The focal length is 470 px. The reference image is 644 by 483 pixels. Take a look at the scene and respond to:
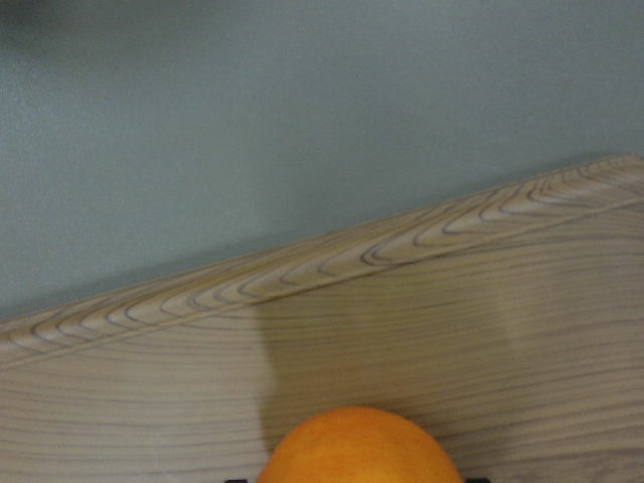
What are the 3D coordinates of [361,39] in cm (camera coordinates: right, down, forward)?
(1.3, -6.8, 15.5)

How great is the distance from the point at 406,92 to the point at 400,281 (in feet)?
0.206

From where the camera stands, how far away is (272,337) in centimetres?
15.8

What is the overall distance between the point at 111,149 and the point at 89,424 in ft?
0.316

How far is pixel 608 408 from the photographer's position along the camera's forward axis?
158 mm

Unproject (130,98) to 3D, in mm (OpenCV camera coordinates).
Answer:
(-66, -50, 160)

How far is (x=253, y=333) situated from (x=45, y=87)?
0.111 m

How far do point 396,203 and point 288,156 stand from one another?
4.1 cm

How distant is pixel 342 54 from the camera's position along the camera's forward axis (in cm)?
15.5

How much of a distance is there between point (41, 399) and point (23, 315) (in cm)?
3.1

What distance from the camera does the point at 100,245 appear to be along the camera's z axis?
0.544 ft

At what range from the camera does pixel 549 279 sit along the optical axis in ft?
0.502

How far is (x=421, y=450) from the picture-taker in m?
0.132

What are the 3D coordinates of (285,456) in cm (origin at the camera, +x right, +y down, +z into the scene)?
(-1.1, 6.1, 13.5)

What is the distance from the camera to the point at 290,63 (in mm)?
156

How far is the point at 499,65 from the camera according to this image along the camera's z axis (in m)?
0.154

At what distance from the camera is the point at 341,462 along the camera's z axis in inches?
4.93

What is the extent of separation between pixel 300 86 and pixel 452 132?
0.174 feet
